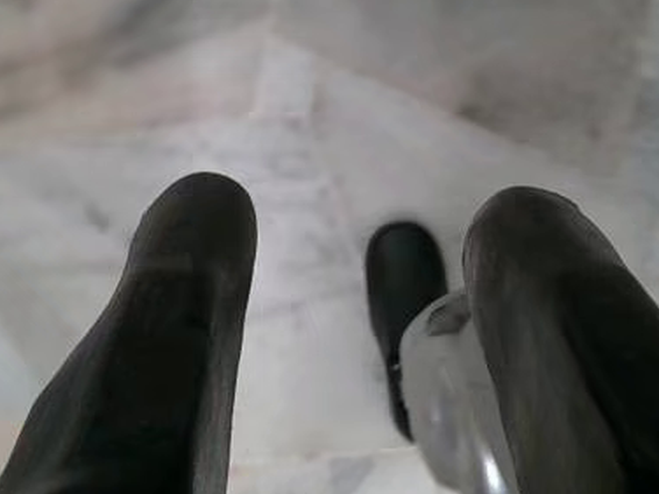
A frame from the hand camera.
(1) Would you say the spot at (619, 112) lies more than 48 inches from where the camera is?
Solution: no
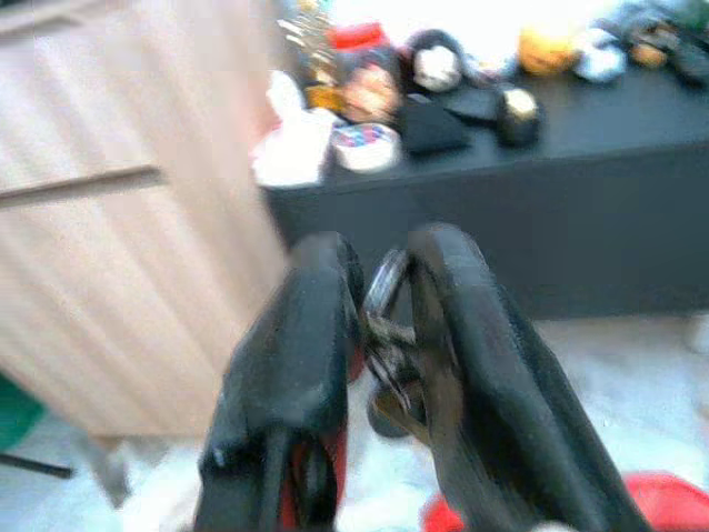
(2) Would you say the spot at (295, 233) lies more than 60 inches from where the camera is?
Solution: no
